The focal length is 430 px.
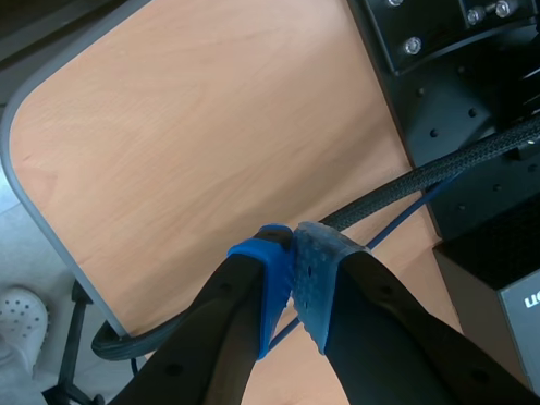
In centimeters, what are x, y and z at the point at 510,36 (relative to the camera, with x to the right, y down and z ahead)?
(15.5, -10.7, 28.6)

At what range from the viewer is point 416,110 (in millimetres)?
292

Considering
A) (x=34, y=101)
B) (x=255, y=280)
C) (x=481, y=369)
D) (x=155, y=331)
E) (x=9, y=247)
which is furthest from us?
(x=9, y=247)

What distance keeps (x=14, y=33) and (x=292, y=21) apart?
304 millimetres

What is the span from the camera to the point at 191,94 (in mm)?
274

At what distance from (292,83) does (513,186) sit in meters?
0.179

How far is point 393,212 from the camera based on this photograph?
0.314 meters

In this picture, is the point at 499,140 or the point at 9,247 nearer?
the point at 499,140

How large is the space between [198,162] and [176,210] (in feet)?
0.118

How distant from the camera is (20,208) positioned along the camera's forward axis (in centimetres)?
97.2

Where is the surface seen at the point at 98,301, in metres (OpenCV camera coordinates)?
(-0.121, 0.069, 0.293)

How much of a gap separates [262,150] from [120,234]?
11.2 centimetres

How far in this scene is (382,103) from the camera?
295mm

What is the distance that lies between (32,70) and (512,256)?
0.560 m

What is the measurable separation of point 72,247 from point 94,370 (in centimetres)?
94.3

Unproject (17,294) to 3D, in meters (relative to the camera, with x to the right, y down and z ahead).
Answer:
(-0.596, 0.217, 0.972)

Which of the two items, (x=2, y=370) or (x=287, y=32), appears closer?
(x=287, y=32)

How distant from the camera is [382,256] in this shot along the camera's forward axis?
322 mm

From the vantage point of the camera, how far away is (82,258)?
284mm

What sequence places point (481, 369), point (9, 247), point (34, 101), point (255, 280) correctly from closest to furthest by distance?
point (481, 369) → point (255, 280) → point (34, 101) → point (9, 247)

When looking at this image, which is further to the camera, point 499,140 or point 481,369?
point 499,140

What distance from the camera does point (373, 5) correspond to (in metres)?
0.263

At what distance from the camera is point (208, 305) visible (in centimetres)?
8.6
